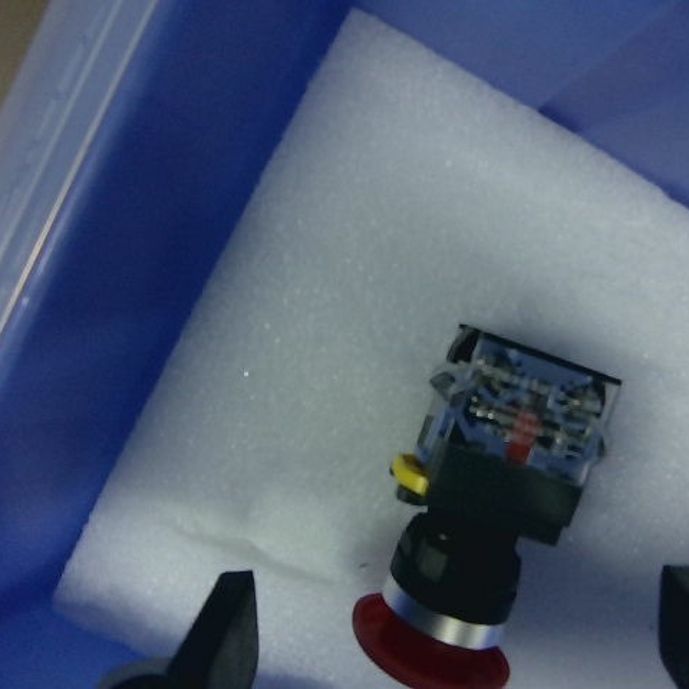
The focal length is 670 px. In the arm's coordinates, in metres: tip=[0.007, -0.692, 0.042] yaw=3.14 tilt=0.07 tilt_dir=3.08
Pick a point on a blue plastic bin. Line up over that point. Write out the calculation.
Blue plastic bin: pixel (147, 114)
Where the gripper would land: (453, 585)
Error right in the picture ≈ -0.058 m
Error up in the picture ≈ 0.107 m
Picture right, in the arm's axes = (cos(yaw), sin(yaw)) = (cos(3.14), sin(3.14)) = (-1.000, 0.002)
Picture up, in the arm's axes = (-sin(yaw), cos(yaw)) = (-0.002, -1.000)
Move = error right × picture right + error up × picture up = -0.058 × (-1.000, 0.002) + 0.107 × (-0.002, -1.000) = (0.058, -0.107) m
Target = tip + move = (0.007, -0.692) + (0.058, -0.107) = (0.065, -0.799) m
Distance to move = √(0.058² + (-0.107)²) = 0.122 m
Lined up before the move (within 0.02 m)? 0.122 ≥ 0.02, so no
